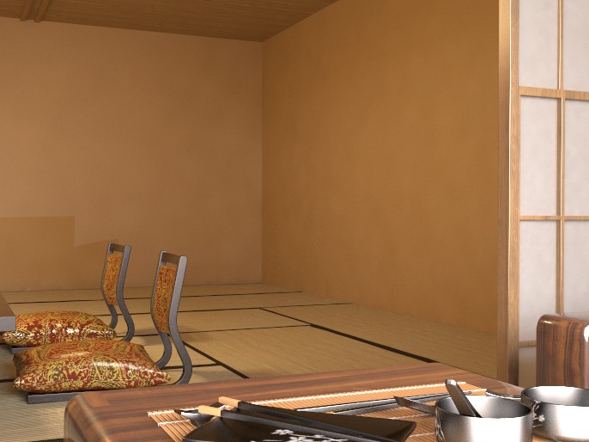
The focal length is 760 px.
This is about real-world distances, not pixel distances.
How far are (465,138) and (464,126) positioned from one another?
0.08m

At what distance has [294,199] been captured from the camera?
283 inches

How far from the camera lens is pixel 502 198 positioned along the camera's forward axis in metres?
1.79

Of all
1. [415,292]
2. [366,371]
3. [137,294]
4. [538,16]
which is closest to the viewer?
[366,371]

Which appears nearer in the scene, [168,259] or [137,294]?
[168,259]

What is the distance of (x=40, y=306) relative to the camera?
5.79m

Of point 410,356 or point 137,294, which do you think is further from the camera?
point 137,294

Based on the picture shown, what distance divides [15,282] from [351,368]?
14.4 ft

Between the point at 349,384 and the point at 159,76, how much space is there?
6853mm

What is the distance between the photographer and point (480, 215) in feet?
15.4

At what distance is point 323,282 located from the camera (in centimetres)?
663

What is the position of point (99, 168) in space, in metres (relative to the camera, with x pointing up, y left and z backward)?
(0.50, 1.87, -7.21)

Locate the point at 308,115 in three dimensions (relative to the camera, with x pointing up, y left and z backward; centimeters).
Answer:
(95, -13, -689)

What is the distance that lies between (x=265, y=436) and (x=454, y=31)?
4.58 meters

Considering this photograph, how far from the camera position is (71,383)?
2.84 meters

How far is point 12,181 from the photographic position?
6.89m

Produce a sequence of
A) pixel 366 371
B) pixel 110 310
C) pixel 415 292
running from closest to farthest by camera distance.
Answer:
pixel 366 371, pixel 110 310, pixel 415 292

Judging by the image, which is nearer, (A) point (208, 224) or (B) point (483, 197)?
(B) point (483, 197)

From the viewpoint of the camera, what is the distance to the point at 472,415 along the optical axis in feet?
2.13

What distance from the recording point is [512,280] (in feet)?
5.82

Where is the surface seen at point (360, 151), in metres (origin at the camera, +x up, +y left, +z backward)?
(0.55, -0.52, -6.04)

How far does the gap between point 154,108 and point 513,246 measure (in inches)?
239

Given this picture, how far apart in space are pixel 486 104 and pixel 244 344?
2045mm
